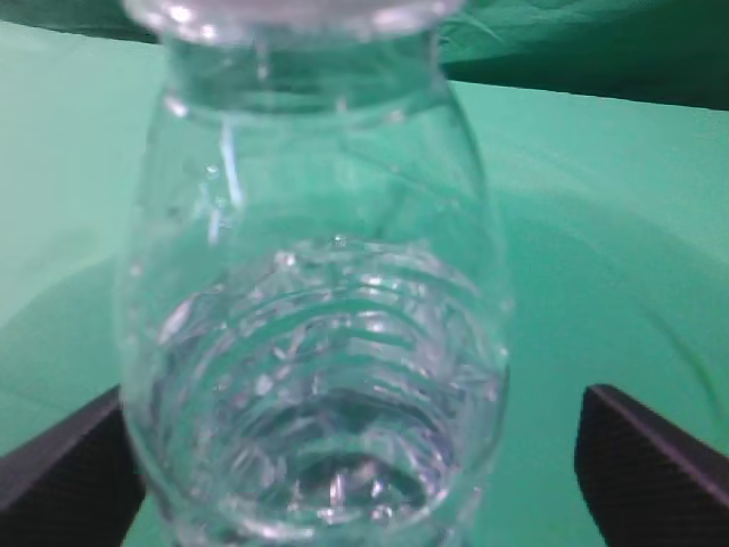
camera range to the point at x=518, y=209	0.302 m
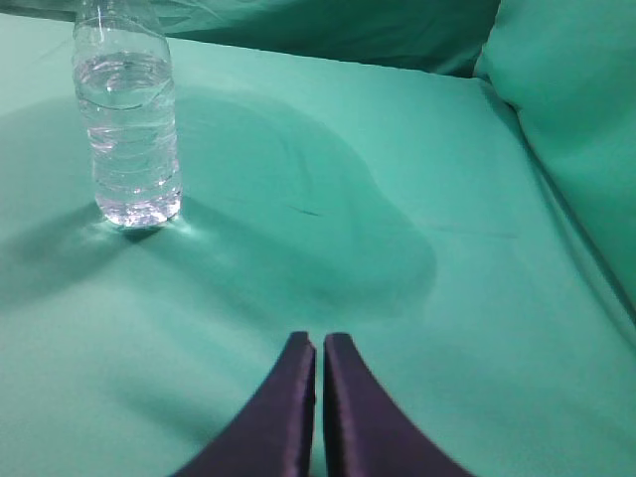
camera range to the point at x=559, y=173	0.437 m
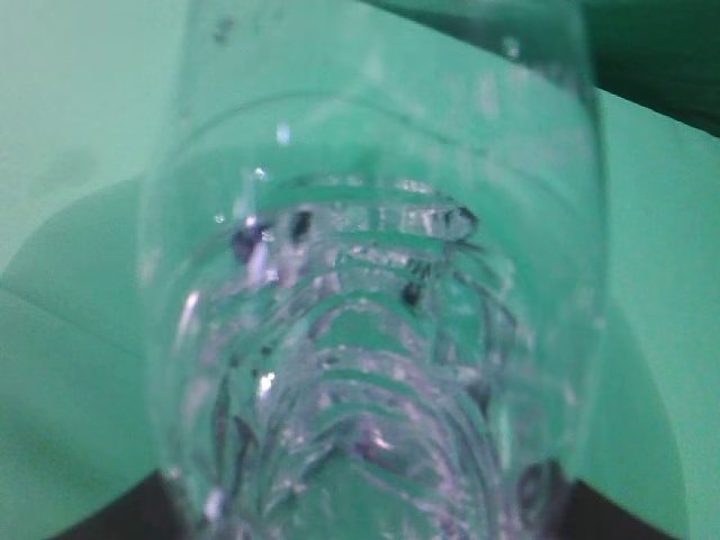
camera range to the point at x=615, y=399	0.295 m
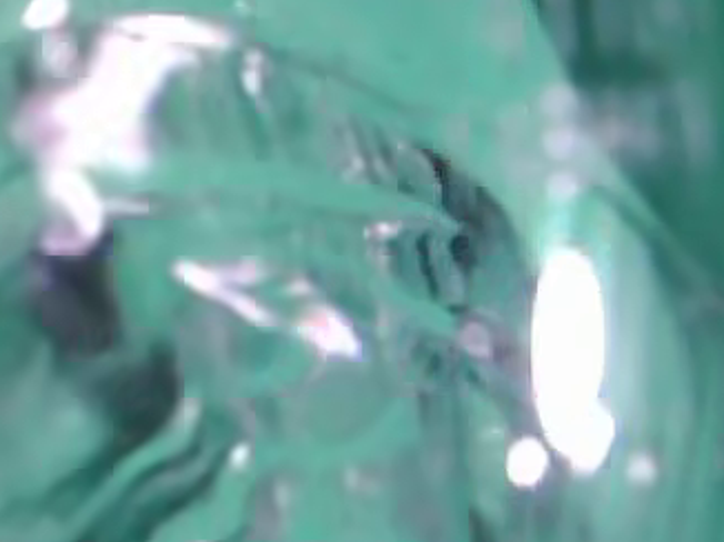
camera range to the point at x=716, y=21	0.408 m
